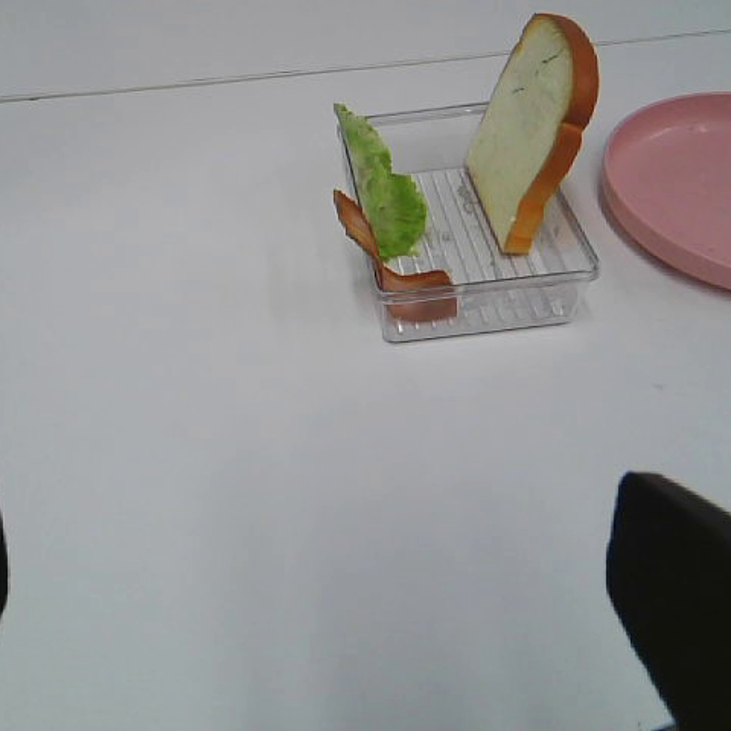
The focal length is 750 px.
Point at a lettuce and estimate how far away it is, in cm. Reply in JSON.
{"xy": [392, 201], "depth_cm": 51.0}
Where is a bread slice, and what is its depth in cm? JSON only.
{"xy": [524, 151], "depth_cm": 49.5}
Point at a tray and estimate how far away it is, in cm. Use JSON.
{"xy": [500, 293], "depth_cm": 45.9}
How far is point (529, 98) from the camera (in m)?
0.490
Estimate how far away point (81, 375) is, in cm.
47.0
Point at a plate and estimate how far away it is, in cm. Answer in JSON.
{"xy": [699, 166], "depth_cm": 56.8}
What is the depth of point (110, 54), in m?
0.744
